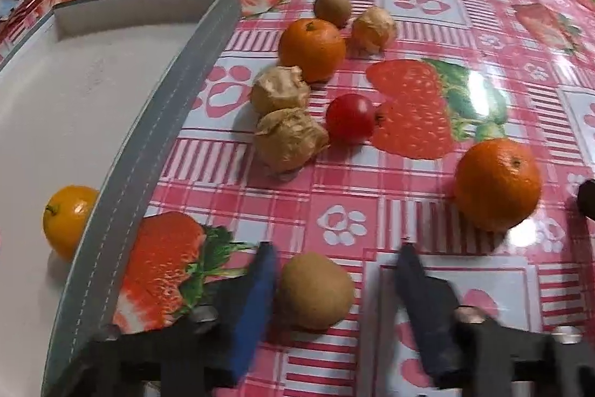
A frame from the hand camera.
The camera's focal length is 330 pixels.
**Should the photographer's focus distance for the small round brown fruit located at (316,290) be set nearer or farther compared with that for the cherry tomato located at (349,114)?**
nearer

**If the arm drove the camera straight at either of the cherry tomato located at (349,114) or the small round brown fruit located at (316,290) at the same speed, which would leave less time to stop before impact?**
the small round brown fruit

**In the camera image, is it false that the small round brown fruit located at (316,290) isn't on the orange located at (496,180)'s left?**
yes

**If a cursor that belongs on the orange located at (496,180) sat on the cherry tomato located at (349,114) instead, which way would it be off, right or left?**
left

